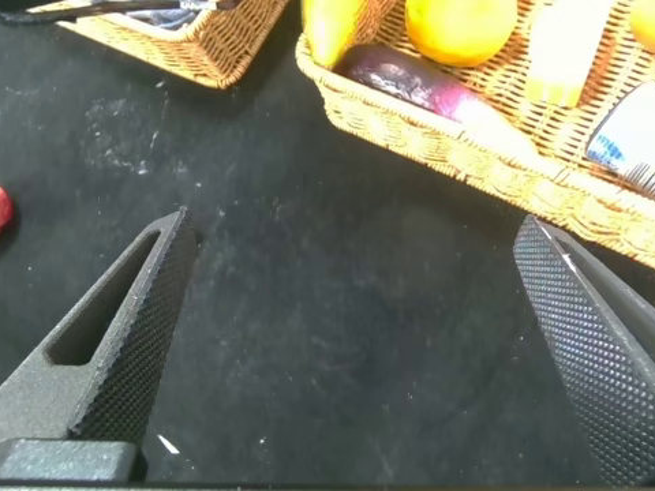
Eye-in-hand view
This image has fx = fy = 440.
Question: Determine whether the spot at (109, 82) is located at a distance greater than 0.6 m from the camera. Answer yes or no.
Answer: no

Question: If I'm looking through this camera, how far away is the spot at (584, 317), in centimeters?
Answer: approximately 9.5 cm

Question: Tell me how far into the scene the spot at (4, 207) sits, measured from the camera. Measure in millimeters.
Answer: approximately 427 mm

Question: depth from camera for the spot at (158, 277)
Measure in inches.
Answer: approximately 4.0 in

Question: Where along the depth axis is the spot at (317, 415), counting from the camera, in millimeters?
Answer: approximately 292 mm

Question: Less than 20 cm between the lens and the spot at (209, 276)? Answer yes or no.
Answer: no

